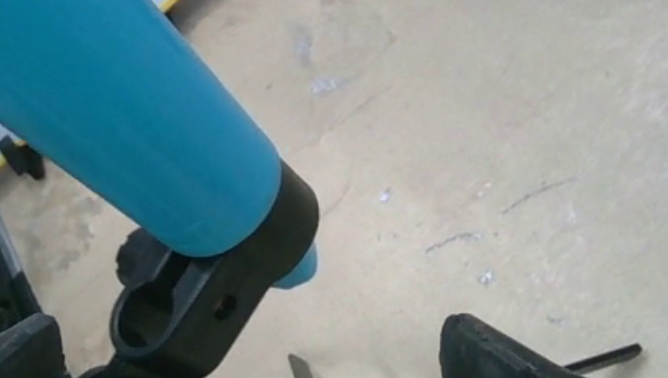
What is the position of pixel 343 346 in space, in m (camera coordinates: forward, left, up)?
(0.345, -0.004, -0.078)

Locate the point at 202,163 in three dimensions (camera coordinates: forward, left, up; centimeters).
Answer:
(12.5, 2.4, 0.4)

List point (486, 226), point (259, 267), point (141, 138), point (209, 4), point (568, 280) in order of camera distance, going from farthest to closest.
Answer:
point (209, 4)
point (486, 226)
point (568, 280)
point (259, 267)
point (141, 138)

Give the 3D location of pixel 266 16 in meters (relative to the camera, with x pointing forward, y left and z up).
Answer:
(0.464, 0.045, 0.111)

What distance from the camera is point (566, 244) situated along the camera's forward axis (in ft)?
1.014

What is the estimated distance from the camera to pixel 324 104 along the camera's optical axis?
0.411m

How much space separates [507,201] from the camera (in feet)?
1.084

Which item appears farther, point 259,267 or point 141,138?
point 259,267

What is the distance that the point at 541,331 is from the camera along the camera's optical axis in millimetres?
300

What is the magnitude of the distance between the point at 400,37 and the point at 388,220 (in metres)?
0.107

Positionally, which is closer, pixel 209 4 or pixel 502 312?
pixel 502 312

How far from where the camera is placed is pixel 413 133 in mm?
372

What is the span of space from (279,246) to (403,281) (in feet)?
0.644

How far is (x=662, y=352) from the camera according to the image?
0.275m

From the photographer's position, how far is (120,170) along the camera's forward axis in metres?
0.118

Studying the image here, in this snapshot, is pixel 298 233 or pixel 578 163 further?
pixel 578 163

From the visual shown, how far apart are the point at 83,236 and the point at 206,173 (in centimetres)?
39.0

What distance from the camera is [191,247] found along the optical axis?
0.140 m

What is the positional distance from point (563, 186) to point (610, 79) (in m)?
0.052

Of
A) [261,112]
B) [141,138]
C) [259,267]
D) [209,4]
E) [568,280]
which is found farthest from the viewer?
[209,4]

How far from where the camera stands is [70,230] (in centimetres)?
49.5

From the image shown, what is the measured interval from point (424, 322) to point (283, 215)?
0.193 m

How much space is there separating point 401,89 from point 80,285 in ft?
0.835
